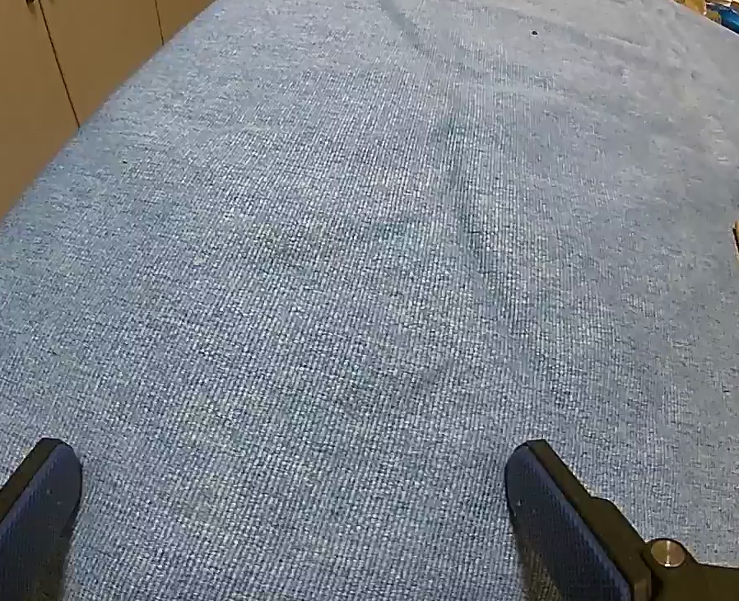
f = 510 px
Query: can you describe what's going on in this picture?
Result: a wide surface covered in woven blue-grey fabric fills most of the view, with a few soft creases running through it. two dark gripper fingers poke in from the bottom corners with nothing between them. there are some tan panels at the top left and a bit of something colourful at the top right corner.
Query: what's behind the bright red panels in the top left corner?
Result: the panels in the top left are tan, not red, and you can't see what's behind them.
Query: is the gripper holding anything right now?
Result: no, it's empty
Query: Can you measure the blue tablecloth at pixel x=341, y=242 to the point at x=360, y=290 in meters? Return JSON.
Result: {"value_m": 0.018}
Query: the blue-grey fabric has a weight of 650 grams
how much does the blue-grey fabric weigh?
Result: 650 grams
